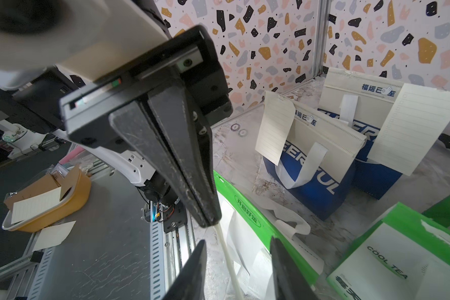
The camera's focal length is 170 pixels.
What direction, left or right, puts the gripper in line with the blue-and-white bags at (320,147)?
Right.
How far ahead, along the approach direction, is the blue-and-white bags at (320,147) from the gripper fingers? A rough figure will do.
199 millimetres.
